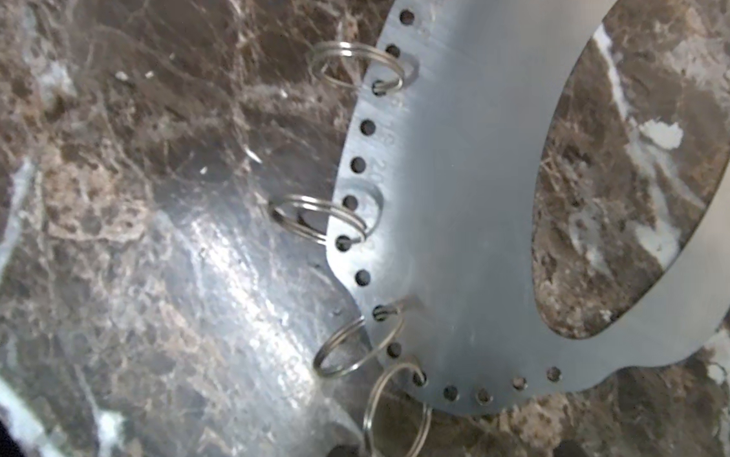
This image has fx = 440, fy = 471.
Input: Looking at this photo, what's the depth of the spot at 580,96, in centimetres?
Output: Close to 10.9 centimetres.
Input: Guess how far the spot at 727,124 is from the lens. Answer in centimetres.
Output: Its depth is about 10.4 centimetres.
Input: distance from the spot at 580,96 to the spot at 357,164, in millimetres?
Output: Estimated: 63 millimetres.
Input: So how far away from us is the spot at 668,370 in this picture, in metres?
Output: 0.107 metres from the camera.
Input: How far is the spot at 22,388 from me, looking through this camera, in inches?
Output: Roughly 5.0 inches from the viewpoint.
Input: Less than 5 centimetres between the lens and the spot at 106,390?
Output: Nope.
